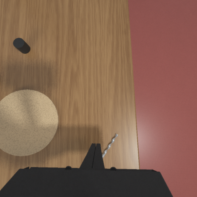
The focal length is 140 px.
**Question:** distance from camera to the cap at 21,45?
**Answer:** About 21.1 cm

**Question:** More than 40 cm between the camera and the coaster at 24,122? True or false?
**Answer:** False

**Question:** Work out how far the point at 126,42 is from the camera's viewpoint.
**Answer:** About 23.0 cm

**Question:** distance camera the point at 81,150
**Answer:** About 20.6 cm

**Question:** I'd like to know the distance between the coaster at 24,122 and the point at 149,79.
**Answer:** About 101.5 cm

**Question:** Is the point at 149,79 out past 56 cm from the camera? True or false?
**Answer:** True

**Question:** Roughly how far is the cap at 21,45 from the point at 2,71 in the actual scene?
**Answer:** About 5.1 cm

